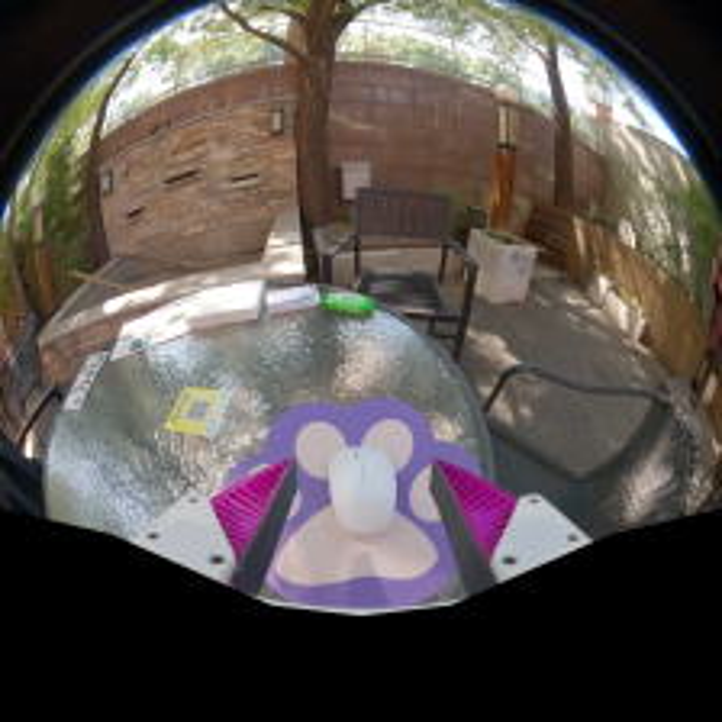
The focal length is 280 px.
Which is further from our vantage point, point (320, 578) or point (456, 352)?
point (456, 352)

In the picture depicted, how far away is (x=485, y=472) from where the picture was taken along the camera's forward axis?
27.4 centimetres

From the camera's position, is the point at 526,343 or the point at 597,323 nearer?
the point at 526,343

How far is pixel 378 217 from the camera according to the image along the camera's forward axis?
1284 millimetres

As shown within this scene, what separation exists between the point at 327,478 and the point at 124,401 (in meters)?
0.370

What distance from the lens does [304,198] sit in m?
2.603

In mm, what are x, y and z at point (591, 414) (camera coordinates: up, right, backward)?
(-313, 1330, -1189)

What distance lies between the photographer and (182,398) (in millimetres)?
353

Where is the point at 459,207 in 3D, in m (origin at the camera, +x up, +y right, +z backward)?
(2.050, 1.318, -3.238)

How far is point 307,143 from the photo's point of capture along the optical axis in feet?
7.107

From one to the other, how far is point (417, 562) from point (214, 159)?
337.3 centimetres

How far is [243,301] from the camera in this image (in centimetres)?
50.8

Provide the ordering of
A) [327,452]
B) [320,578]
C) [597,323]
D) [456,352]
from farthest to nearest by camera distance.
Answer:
[597,323], [456,352], [327,452], [320,578]

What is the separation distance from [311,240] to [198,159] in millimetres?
1676

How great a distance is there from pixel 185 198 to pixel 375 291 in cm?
269.4

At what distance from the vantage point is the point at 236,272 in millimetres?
1360

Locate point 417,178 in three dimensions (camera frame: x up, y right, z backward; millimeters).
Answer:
(2260, 698, -2941)

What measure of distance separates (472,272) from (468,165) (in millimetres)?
3129

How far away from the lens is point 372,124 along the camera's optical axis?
2380mm

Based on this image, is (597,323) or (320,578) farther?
(597,323)

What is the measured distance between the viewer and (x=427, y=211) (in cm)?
123.6

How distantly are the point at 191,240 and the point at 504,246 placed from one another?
3.155 metres

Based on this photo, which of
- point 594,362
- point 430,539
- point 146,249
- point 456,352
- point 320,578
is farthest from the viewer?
point 146,249
